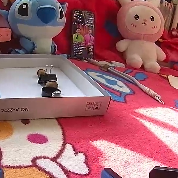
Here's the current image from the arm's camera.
Now find how far the phone near (83,34) is from the shallow white cardboard box near (10,112).
Answer: 17.3 in
How far back from the lens is the phone near (83,34)?
Answer: 25.4 in
For this image, determine the depth of the shallow white cardboard box near (10,112).
Answer: 10.4 in
What's the range from the camera to the pink rabbit near (140,32)?
Answer: 26.3 in
Guess how far pixel (123,19) is from the lens.
Answer: 26.6 in
The black binder clip near (47,78) and the pink rabbit near (140,32): distance?
Answer: 15.8 in
Does pixel (139,94) or pixel (89,144) sit farther from the camera?
Answer: Pixel (139,94)
